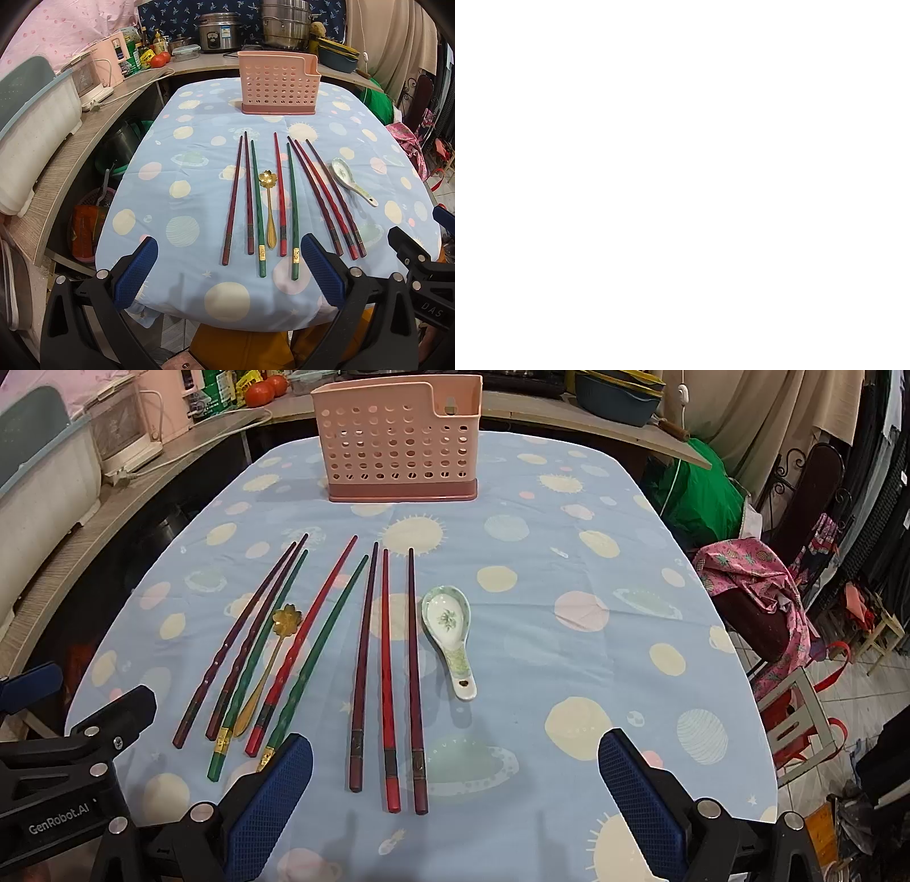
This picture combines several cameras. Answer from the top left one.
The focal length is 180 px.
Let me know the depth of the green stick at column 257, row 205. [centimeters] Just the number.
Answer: 23.8
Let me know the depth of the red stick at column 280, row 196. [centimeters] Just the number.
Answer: 24.4
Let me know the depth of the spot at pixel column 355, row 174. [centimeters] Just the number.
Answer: 25.5
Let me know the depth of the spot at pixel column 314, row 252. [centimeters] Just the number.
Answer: 8.9
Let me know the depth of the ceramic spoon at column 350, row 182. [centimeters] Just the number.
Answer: 24.2
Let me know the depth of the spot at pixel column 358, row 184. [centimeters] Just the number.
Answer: 24.2
